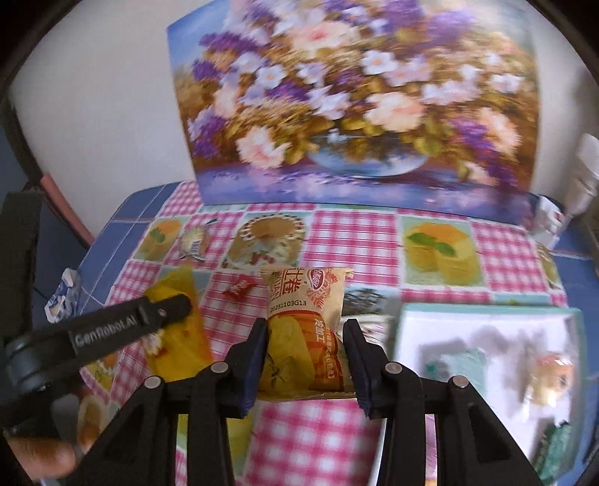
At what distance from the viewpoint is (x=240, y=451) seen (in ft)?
0.56

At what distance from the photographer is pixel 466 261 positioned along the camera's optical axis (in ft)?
0.81

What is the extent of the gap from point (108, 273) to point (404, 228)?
1.939ft

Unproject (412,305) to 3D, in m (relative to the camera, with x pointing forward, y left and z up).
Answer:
(0.203, -0.106, -0.041)

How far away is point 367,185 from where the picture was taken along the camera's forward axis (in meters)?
0.31

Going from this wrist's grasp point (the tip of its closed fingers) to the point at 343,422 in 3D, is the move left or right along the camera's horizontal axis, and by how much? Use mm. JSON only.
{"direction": "right", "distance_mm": 36}

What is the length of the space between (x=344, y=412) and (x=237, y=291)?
193 mm

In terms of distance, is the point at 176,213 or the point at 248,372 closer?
the point at 248,372

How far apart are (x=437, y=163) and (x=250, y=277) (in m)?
0.30

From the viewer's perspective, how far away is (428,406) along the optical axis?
0.06 meters

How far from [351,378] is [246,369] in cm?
4.8

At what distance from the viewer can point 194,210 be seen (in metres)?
0.43

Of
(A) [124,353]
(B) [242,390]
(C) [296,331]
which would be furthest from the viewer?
(A) [124,353]

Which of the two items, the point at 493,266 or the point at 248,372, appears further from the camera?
the point at 493,266

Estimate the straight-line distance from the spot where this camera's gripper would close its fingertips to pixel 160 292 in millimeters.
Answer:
116

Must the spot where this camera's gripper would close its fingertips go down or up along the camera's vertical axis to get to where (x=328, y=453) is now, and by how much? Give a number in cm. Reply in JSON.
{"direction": "down", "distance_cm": 14.2}

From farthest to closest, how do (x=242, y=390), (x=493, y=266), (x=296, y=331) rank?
(x=493, y=266) > (x=296, y=331) > (x=242, y=390)

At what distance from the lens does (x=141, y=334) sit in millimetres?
82

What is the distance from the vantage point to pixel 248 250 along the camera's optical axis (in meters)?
0.33

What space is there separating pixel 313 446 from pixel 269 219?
1.035 ft

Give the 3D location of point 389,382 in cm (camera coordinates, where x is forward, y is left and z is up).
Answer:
(6.9, -3.0, -4.2)

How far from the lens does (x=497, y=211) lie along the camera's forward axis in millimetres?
259

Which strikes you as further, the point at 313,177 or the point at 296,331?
the point at 313,177

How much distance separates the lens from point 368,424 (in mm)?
170

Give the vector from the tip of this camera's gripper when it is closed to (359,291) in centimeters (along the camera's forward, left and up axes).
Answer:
(12.7, -6.3, 0.4)

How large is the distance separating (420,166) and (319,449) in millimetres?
360

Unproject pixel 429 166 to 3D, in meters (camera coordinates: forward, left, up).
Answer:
(0.265, -0.175, 0.134)
